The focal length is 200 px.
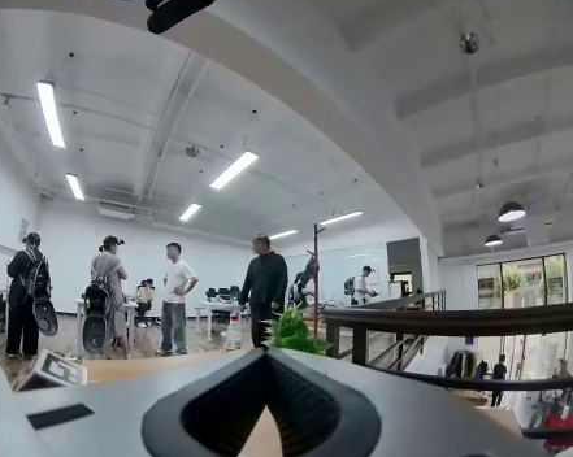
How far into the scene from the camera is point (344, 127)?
119.5cm

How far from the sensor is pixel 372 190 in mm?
4607

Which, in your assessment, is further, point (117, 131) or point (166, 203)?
point (166, 203)

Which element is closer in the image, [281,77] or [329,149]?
[281,77]

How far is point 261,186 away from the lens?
15.396ft

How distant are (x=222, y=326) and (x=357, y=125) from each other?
16.243 ft

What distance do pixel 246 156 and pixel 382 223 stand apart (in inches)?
158.75

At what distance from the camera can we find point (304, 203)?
5.583m

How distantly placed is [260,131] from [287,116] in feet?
1.714

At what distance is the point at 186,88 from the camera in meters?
2.028

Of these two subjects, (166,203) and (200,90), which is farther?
(166,203)

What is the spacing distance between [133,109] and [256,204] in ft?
12.681

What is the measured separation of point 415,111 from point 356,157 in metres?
1.973

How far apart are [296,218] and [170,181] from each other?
385.9cm

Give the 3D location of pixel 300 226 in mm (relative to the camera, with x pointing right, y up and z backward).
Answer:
(471, 69, -6489)

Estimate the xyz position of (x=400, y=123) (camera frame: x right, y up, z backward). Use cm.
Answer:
(174.0, 160.6, -269.1)

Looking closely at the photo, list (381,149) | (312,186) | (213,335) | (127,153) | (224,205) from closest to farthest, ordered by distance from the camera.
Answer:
(381,149), (127,153), (213,335), (312,186), (224,205)

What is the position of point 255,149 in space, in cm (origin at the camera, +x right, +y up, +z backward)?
(-54.2, 143.3, -346.4)

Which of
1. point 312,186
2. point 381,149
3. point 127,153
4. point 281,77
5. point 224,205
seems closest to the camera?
point 281,77

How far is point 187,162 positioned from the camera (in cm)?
364.1

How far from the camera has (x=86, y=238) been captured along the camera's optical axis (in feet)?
12.065

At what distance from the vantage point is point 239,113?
265.1 centimetres

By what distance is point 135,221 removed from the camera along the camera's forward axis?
4.662 metres
